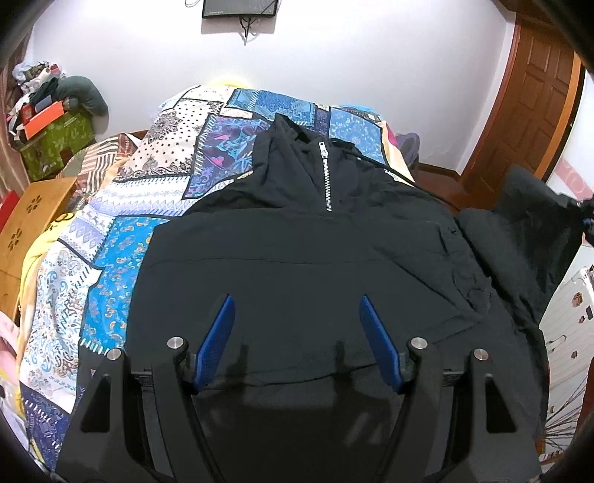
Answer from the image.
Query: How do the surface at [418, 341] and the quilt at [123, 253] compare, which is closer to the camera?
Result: The surface at [418, 341]
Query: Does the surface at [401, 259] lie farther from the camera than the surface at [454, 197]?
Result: No
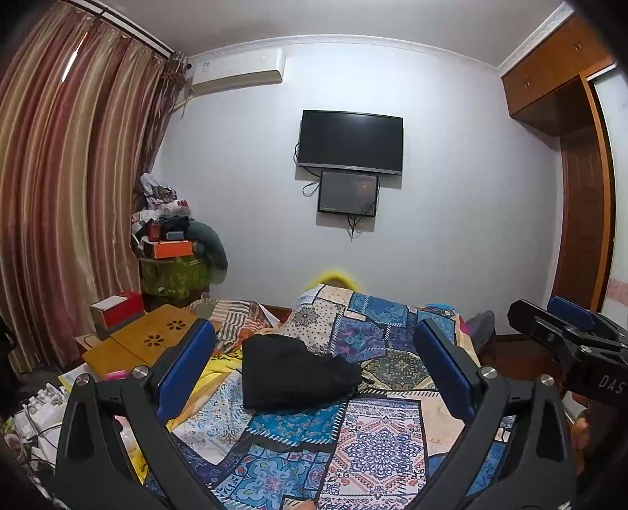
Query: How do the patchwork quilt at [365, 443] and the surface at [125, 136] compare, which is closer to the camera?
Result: The patchwork quilt at [365, 443]
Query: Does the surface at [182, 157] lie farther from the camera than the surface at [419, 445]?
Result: Yes
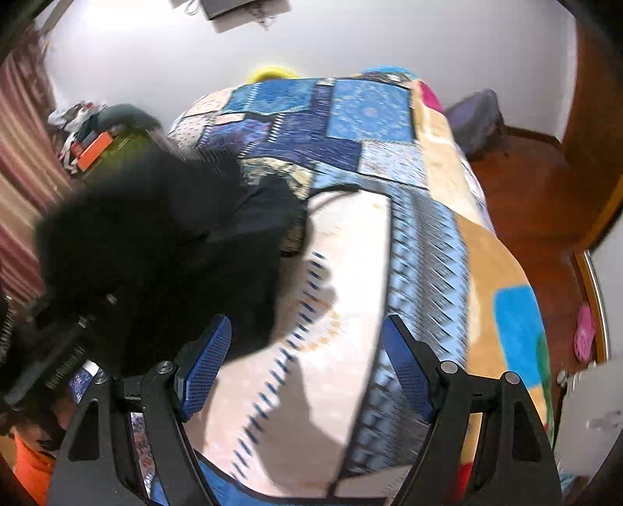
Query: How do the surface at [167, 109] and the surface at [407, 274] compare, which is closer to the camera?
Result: The surface at [407, 274]
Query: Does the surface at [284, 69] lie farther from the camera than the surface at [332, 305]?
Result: Yes
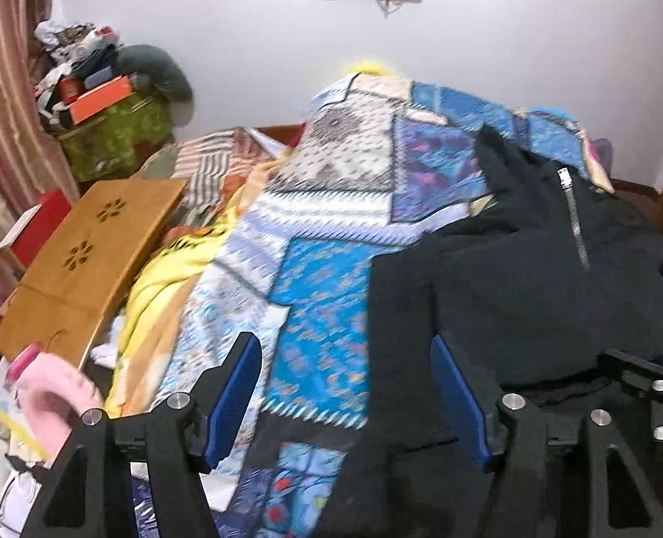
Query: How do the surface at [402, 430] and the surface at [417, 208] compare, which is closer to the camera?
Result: The surface at [402, 430]
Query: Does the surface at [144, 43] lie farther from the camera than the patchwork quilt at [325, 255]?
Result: Yes
